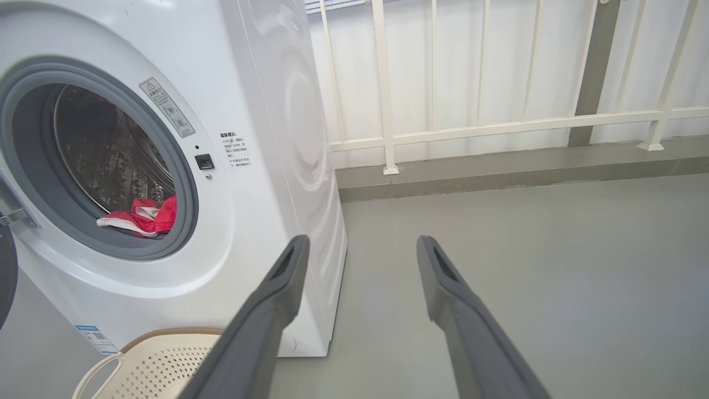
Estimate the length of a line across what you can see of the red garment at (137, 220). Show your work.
Real span ≈ 7.5 cm
Opposite edges: (136, 198), (138, 235)
Span in the image = √((138 - 136)² + (235 - 198)²) = 37 px
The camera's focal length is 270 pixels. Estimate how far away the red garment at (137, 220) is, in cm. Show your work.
Depth = focal length × real span / span in the image = 270 × 7.5 / 37 = 54.7 cm
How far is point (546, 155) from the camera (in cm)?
111.5
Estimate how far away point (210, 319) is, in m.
0.52
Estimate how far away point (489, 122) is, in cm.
113.5
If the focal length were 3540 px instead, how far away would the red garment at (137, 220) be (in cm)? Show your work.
Depth = focal length × real span / span in the image = 3540 × 7.5 / 37 = 717.6 cm
